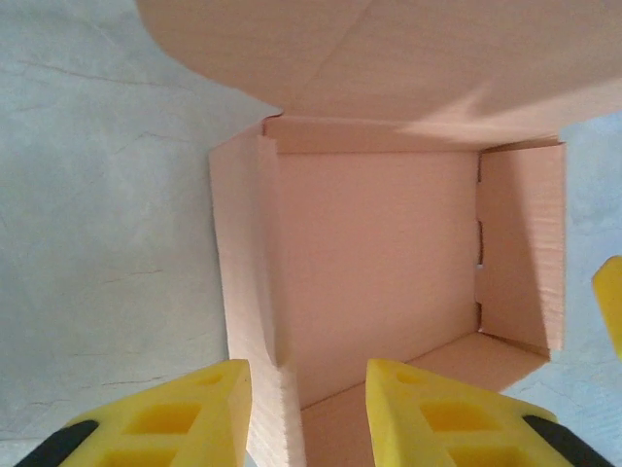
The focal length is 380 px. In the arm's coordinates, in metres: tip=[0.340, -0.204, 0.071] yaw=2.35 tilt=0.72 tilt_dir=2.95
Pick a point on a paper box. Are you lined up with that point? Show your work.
Paper box: pixel (380, 264)
Going straight down, the gripper lands at: (294, 370)
Gap right in the picture ≈ 0.073 m
Gap up in the picture ≈ 0.017 m
Picture right, in the arm's axes = (cos(yaw), sin(yaw)) = (cos(2.35), sin(2.35)) = (-0.703, 0.711)
Picture up, in the arm's axes = (-sin(yaw), cos(yaw)) = (-0.711, -0.703)
Move = gap right · picture right + gap up · picture up = 0.073 · (-0.703, 0.711) + 0.017 · (-0.711, -0.703) = (-0.063, 0.040) m
Goal = tip + move = (0.340, -0.204) + (-0.063, 0.040) = (0.277, -0.164) m
Distance to move = √((-0.063)² + 0.040²) = 0.075 m
Lined up (within 0.02 m)? 0.075 ≥ 0.02, so no
